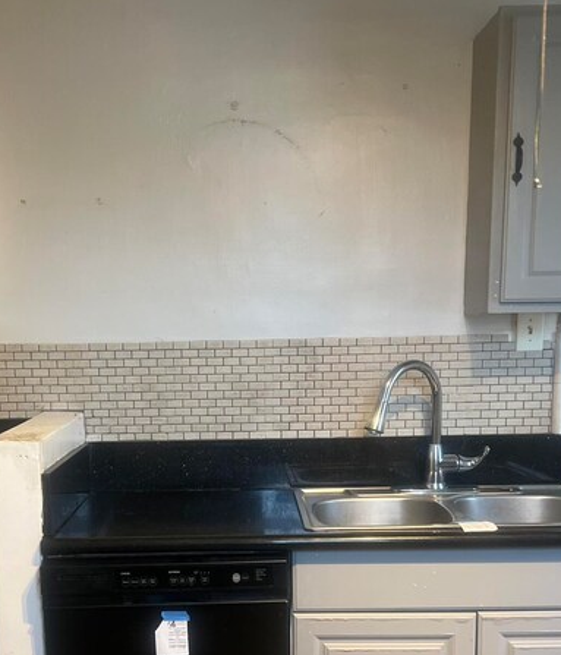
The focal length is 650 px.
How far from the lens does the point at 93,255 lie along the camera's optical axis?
7.04 ft

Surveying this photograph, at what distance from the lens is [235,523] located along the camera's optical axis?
1712mm

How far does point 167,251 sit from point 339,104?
28.5 inches

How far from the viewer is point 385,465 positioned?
2.20 meters

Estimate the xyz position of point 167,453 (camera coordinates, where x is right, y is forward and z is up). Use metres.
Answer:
(-0.37, 2.11, -0.42)

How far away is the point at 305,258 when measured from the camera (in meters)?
2.21

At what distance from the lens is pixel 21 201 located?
6.95 feet

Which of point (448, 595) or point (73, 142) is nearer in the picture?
point (448, 595)

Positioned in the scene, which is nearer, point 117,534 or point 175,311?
point 117,534

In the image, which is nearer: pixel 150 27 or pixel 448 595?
pixel 448 595

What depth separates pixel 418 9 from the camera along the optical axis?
2219 mm

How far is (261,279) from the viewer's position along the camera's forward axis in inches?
86.6

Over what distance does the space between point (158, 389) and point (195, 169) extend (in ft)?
2.39

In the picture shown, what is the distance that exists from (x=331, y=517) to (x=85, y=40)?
1698 mm

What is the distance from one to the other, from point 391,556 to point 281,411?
0.68m

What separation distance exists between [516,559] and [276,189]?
1318 mm

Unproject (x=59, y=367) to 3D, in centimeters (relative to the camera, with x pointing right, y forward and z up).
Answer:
(-74, 213, -13)

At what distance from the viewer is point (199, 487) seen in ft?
6.96

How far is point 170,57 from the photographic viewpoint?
216 cm

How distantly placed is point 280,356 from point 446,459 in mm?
634

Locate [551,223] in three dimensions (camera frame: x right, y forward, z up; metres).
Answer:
(0.79, 2.03, 0.30)
